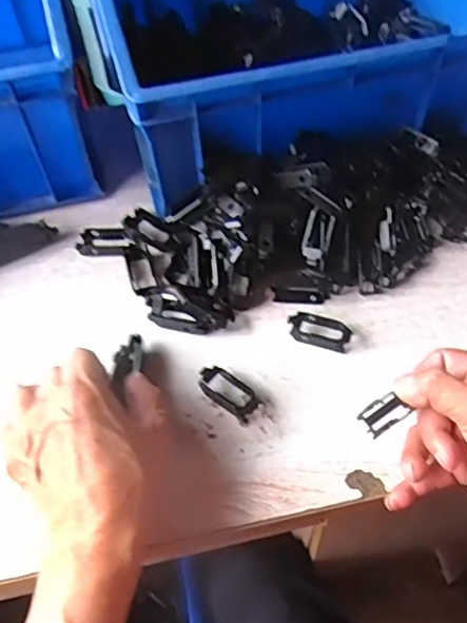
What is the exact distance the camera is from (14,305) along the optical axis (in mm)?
502

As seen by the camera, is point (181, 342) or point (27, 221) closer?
point (181, 342)

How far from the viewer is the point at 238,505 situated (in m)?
0.38

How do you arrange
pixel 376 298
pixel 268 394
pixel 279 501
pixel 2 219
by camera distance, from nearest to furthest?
pixel 279 501 < pixel 268 394 < pixel 376 298 < pixel 2 219

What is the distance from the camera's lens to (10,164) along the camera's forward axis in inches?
20.60

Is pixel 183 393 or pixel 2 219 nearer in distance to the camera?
pixel 183 393

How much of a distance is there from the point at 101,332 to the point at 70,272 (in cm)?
7.3

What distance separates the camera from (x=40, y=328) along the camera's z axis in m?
0.49

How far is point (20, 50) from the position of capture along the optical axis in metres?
0.70

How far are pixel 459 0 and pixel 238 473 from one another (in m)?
0.52

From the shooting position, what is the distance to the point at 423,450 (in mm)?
373

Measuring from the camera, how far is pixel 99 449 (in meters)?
0.34

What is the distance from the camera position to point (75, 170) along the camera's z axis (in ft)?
1.79

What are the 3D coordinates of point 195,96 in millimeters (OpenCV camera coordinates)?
(-26, -150, 457)

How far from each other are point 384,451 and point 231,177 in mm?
243

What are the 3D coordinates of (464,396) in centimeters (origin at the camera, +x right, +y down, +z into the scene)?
(13.6, 5.1, 33.4)

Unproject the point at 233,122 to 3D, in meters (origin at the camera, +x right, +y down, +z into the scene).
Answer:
(0.002, -0.141, 0.486)

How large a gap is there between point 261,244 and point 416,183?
154 mm

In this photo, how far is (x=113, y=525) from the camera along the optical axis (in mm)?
322

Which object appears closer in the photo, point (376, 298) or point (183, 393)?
point (183, 393)

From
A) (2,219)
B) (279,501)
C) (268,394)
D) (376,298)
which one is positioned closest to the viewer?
(279,501)

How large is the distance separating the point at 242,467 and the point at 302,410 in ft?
0.21

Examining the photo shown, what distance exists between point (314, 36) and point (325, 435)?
0.42 metres
